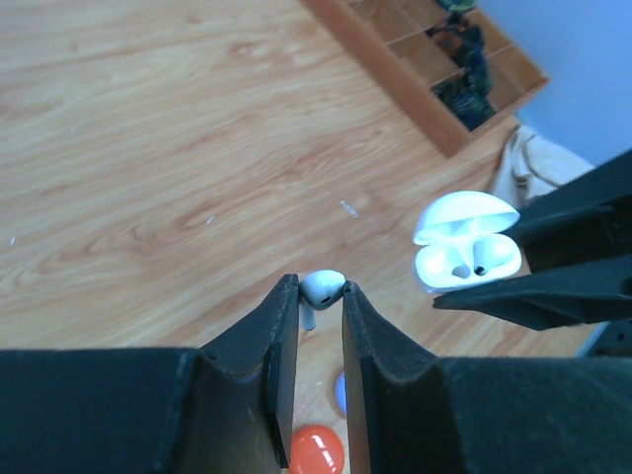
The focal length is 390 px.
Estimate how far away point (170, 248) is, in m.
0.364
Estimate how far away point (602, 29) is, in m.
0.574
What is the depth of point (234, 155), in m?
0.430
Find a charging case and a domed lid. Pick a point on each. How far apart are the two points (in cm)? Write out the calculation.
Charging case: pixel (464, 254), depth ≈ 17.2 cm
Domed lid: pixel (459, 214), depth ≈ 16.7 cm
Offset in the image plane ≈ 1.8 cm
Depth offset = 17.2 - 16.7 = 0.5 cm
Distance = √(offset in the image plane² + depth offset²) = √(1.8² + 0.5²) = 1.9 cm
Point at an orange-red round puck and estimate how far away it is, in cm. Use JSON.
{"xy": [317, 446], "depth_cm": 31.2}
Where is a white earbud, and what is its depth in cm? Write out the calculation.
Pixel: (321, 288)
Edges: (300, 282), (328, 306)
Size in pixels = √((328 - 300)² + (306 - 282)²) = 37 px
True size ≈ 1.3 cm
Distance = focal length × true size / size in pixels = 390 × 1.3 / 37 = 13.7 cm
